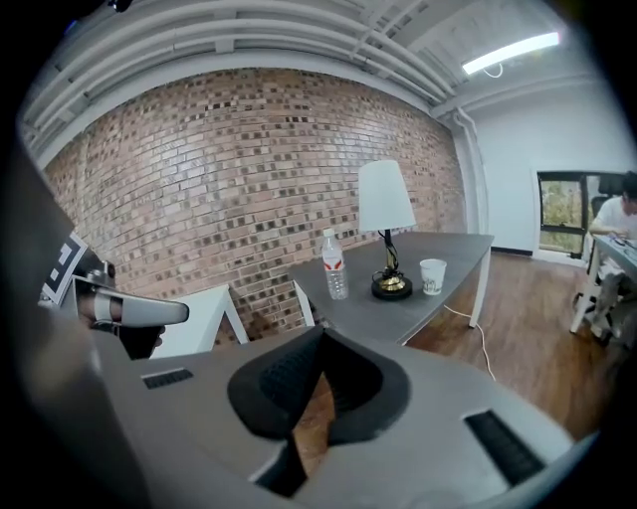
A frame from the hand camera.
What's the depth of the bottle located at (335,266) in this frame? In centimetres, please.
I'd say 44.0 centimetres.
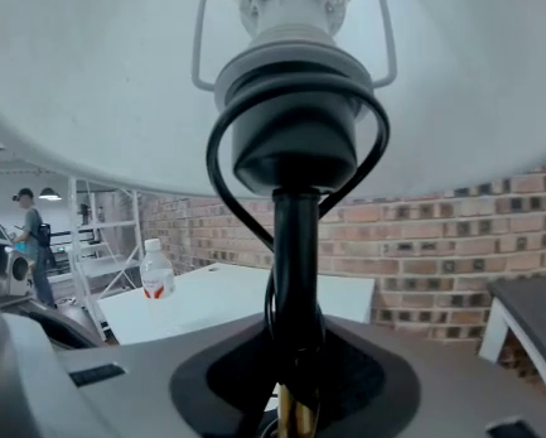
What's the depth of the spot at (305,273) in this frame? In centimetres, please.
I'd say 7.8 centimetres.
